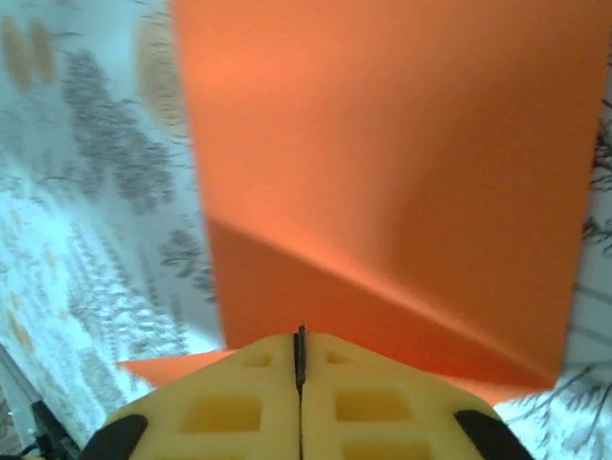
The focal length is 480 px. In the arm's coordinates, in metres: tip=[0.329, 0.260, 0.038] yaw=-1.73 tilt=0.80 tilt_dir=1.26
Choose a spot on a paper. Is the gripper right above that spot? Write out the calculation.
Paper: at (388, 113)
Going straight down, the gripper lands at: (379, 301)
Gap right in the picture ≈ 0.000 m
Gap up in the picture ≈ 0.044 m
Picture right, in the arm's axes = (cos(yaw), sin(yaw)) = (cos(-1.73), sin(-1.73)) = (-0.159, -0.987)
Picture up, in the arm's axes = (-sin(yaw), cos(yaw)) = (0.987, -0.159)
Move = gap right × picture right + gap up × picture up = 0.000 × (-0.159, -0.987) + 0.044 × (0.987, -0.159) = (0.043, -0.007) m
Goal = tip + move = (0.329, 0.260) + (0.043, -0.007) = (0.372, 0.253) m
Length of the move = √(0.043² + (-0.007)²) = 0.044 m
Lined up (within 0.02 m)? 0.044 ≥ 0.02, so no
